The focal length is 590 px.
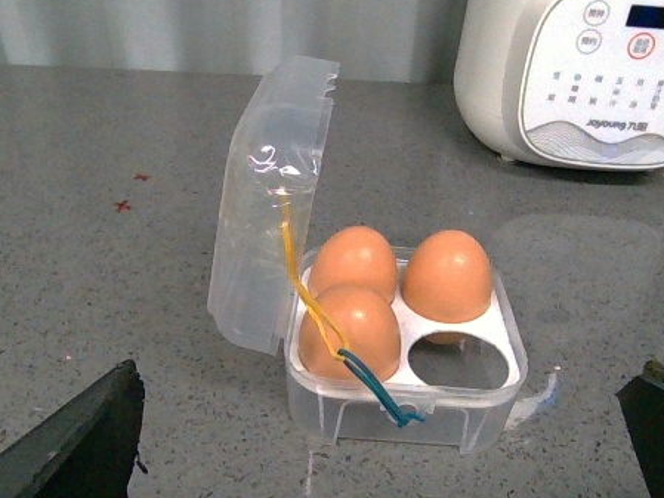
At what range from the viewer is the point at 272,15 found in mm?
678

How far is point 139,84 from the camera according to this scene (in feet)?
2.163

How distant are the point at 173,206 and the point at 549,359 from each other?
26.5 cm

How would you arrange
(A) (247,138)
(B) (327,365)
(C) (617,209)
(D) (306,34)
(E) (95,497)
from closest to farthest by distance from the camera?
(E) (95,497)
(A) (247,138)
(B) (327,365)
(C) (617,209)
(D) (306,34)

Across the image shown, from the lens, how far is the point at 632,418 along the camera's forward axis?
0.098 meters

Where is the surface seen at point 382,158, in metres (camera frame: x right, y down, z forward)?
(0.043, -0.077, 0.510)

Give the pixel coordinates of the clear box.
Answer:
(405,405)

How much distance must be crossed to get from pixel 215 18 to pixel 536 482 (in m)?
0.609

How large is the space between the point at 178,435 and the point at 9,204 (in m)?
0.253

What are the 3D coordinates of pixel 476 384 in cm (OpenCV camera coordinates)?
(6.4, 6.0, 26.0)

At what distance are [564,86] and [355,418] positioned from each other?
12.49 inches

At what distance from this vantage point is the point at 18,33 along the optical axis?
2.236ft

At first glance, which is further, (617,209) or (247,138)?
(617,209)

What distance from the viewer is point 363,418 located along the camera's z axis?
23.9 cm

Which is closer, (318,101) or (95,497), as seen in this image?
(95,497)

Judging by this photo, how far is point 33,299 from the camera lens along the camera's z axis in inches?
12.55

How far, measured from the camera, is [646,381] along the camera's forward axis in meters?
0.095

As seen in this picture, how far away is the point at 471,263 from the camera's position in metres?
0.272
